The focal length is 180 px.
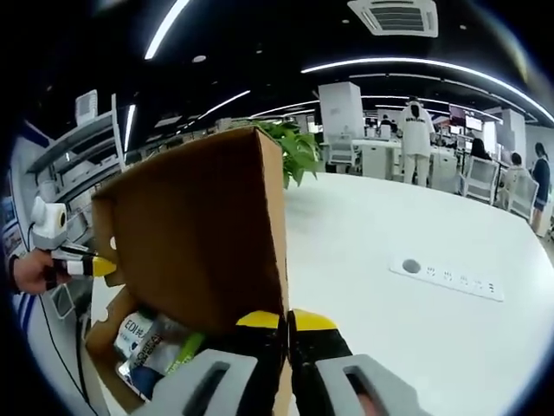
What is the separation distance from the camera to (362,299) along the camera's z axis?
258 millimetres

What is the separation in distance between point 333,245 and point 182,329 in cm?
33.7

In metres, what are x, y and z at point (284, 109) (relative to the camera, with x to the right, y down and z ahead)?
(-0.067, -3.698, 5.098)

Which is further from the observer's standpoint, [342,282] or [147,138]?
[147,138]

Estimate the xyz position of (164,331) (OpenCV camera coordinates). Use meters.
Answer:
(-0.158, 0.139, 0.166)

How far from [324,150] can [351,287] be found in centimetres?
344.9

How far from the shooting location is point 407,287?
25.5cm

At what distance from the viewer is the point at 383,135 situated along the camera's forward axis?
4.252 m

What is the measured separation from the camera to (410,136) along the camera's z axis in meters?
1.790

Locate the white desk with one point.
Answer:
(415, 251)

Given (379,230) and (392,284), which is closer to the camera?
(392,284)

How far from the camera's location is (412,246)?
0.343 m

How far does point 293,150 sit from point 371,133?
5300 millimetres

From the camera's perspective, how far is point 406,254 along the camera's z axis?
1.074 feet

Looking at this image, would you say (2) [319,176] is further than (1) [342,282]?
Yes

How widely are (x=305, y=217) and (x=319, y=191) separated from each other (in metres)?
0.225

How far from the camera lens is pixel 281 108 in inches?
198.65

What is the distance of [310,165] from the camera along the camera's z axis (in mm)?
490
